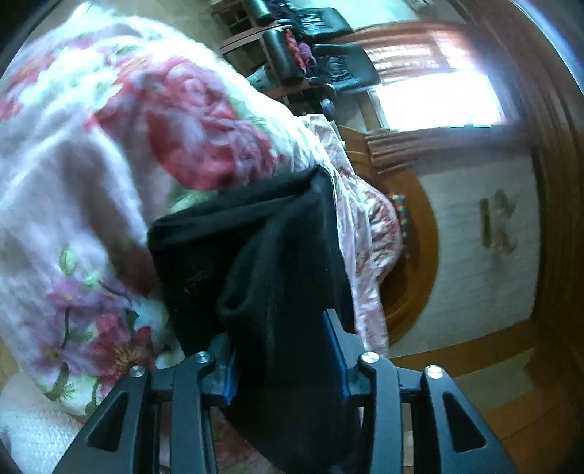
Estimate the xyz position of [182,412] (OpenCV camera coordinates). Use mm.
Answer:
(-30, 45, 48)

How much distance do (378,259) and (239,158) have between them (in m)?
1.466

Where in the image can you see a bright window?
(437, 102)

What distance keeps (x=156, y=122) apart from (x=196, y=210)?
0.151ft

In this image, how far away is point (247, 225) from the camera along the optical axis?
10.1cm

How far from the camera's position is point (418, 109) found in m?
1.419

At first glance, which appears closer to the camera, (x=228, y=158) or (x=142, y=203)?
(x=142, y=203)

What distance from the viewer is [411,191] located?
163.5cm

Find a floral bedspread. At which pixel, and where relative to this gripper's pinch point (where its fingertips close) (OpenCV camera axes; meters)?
(110, 146), offset (-0.066, -0.075, -0.074)

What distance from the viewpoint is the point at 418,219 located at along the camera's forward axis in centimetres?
168.3

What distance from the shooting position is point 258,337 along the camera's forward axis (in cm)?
8.5

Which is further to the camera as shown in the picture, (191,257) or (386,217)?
(386,217)

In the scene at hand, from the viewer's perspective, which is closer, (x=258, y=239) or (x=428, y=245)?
(x=258, y=239)

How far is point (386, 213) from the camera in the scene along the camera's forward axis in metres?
1.437

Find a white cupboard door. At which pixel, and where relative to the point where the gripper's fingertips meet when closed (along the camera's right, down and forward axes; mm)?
(474, 255), offset (1798, -28, 1482)

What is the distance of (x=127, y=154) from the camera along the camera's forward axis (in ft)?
0.221

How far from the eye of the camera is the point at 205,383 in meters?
0.065

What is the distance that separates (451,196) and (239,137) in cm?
212.5

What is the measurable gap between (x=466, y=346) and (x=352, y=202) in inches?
96.88

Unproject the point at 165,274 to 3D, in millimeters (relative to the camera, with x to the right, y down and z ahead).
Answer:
(-51, 8, 84)
